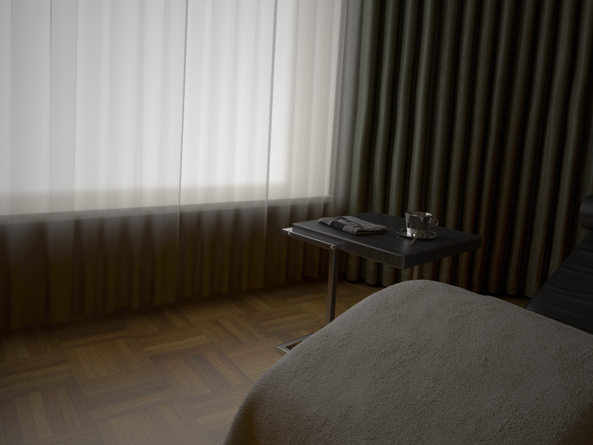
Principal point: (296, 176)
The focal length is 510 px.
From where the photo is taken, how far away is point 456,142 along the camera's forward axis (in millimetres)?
2655

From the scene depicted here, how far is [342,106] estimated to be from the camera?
2748mm

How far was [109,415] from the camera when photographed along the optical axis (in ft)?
5.09

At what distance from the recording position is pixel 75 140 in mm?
2069

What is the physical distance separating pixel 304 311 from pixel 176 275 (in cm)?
62

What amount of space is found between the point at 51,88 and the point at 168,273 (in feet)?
3.07

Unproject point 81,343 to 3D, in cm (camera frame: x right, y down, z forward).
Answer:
(-84, 65, 199)

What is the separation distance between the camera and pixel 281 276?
106 inches

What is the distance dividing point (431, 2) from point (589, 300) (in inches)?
63.2

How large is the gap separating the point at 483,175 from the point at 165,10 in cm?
177

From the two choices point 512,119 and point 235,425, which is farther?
point 512,119

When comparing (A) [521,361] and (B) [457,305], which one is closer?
(A) [521,361]

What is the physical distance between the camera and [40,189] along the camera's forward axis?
2.02 metres

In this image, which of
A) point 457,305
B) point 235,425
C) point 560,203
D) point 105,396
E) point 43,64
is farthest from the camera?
point 560,203

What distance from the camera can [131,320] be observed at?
87.6 inches

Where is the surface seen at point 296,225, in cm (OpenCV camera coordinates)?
(0, 18, 194)

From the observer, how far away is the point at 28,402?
1592mm

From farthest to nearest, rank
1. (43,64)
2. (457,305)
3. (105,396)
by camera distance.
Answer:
(43,64)
(105,396)
(457,305)

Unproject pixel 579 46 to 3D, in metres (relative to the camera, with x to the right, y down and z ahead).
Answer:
(1.40, -0.64, 2.54)

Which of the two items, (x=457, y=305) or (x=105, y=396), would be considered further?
(x=105, y=396)

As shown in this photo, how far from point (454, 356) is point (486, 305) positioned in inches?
9.6

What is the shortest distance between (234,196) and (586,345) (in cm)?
173

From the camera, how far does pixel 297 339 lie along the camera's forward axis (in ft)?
6.85
